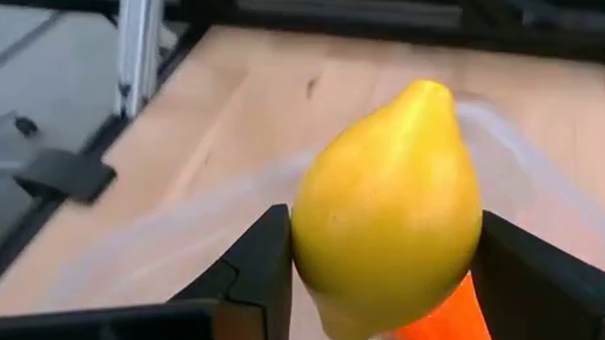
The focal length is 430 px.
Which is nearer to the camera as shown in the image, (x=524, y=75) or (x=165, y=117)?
(x=524, y=75)

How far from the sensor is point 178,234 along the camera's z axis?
0.231 meters

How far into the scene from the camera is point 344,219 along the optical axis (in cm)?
8.5

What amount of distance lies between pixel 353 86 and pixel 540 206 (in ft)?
0.448

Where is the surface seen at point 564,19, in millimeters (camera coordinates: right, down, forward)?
(167, -96, 257)

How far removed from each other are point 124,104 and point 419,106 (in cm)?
25.9

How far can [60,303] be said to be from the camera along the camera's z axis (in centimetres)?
21.8

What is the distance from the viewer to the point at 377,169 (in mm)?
84

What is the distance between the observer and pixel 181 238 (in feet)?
0.752

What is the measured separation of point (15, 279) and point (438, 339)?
0.687 feet

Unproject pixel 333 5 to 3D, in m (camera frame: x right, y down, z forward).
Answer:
(0.024, -0.125, 0.323)

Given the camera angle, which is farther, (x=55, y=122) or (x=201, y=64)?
(x=55, y=122)

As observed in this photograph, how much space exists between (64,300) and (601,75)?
0.327 metres

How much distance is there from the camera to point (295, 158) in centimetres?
24.9

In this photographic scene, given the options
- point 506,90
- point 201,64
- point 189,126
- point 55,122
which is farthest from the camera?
point 55,122

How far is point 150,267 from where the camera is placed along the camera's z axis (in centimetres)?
22.2

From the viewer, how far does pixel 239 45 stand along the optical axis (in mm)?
335

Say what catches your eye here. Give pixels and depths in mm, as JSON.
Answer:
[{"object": "yellow toy lemon", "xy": [385, 226], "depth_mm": 81}, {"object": "orange toy vegetable", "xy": [445, 326], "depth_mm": 144}]
